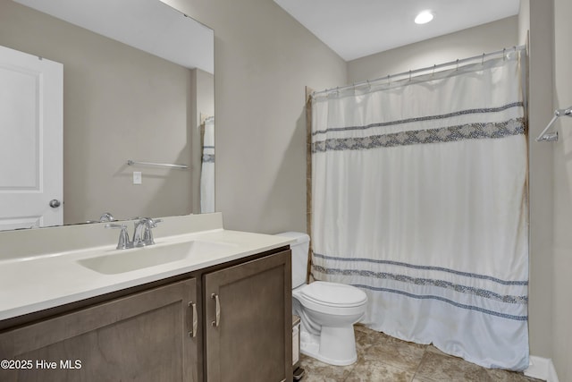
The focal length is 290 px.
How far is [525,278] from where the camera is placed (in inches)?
69.3

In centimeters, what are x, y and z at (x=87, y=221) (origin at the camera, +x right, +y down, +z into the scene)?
(-85, 13, 125)

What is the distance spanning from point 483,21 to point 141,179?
3023mm

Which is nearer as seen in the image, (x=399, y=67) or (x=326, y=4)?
(x=326, y=4)

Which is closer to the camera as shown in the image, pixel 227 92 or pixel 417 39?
pixel 227 92

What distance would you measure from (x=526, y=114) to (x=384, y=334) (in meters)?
1.76

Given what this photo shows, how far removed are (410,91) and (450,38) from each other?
1.13 metres

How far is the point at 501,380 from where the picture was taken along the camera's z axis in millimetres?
1701

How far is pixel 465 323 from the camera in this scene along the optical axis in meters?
1.97

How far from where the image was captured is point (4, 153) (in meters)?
1.04

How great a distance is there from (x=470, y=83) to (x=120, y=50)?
81.1 inches

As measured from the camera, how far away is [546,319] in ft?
5.61

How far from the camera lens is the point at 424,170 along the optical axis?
211 cm

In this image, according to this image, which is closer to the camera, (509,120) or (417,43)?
(509,120)

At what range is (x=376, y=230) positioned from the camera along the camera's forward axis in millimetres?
2293

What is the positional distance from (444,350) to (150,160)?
7.28ft

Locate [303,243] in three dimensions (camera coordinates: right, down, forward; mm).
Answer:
(131, 396, 2207)

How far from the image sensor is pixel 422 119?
6.89ft

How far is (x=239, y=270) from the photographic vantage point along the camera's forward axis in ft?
3.77

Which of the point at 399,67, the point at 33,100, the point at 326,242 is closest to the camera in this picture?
the point at 33,100

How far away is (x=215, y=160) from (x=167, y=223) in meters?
0.47

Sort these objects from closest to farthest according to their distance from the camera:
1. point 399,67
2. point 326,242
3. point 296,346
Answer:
1. point 296,346
2. point 326,242
3. point 399,67

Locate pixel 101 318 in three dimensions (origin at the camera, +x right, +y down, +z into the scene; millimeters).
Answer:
(-477, 330, 759)
